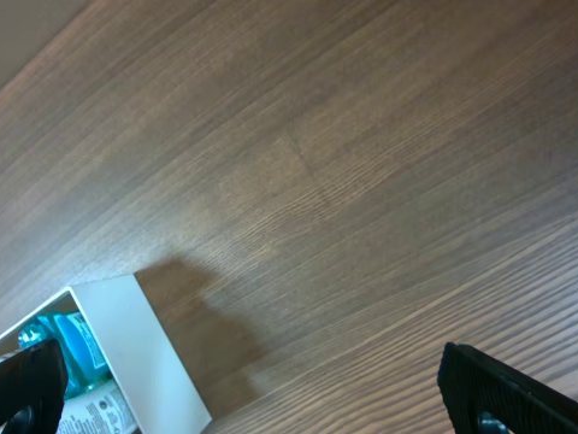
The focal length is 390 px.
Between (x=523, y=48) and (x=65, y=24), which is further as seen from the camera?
(x=65, y=24)

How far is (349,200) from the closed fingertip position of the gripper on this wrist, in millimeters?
313

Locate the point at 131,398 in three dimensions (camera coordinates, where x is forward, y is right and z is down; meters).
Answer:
(0.333, -0.138, 0.159)

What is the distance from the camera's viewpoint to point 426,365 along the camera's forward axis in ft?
1.240

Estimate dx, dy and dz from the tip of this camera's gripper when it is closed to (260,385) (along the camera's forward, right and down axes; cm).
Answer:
(31.6, -2.4, 14.3)

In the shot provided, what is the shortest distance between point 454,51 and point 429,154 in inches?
3.98

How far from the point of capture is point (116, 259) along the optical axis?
0.450m

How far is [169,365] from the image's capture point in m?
0.405

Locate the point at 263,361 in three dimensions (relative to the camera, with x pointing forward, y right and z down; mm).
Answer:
(410, -28, 151)

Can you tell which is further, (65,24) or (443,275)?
(65,24)

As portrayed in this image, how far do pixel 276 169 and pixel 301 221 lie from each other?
0.061 meters

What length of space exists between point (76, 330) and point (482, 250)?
1.238 feet

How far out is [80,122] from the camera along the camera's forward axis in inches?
18.34

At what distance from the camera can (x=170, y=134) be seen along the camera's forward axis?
439mm

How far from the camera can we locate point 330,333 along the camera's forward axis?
1.302 ft

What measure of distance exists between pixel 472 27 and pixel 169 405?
463 mm

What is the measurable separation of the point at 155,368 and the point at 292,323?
0.145m

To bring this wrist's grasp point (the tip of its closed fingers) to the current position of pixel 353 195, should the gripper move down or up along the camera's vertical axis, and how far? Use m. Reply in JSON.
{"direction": "up", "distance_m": 0.055}

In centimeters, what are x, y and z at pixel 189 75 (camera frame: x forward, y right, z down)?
(43.6, -11.3, -16.1)

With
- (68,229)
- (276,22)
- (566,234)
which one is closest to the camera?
(566,234)

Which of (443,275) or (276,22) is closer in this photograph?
(443,275)

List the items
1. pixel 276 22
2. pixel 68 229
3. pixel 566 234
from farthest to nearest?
pixel 68 229 > pixel 276 22 > pixel 566 234

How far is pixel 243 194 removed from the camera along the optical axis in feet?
1.376

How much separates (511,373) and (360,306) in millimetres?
320

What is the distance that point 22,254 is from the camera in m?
0.480

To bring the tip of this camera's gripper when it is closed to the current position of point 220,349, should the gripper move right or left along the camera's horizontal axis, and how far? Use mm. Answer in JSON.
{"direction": "left", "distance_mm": 68}

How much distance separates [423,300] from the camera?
1.247ft
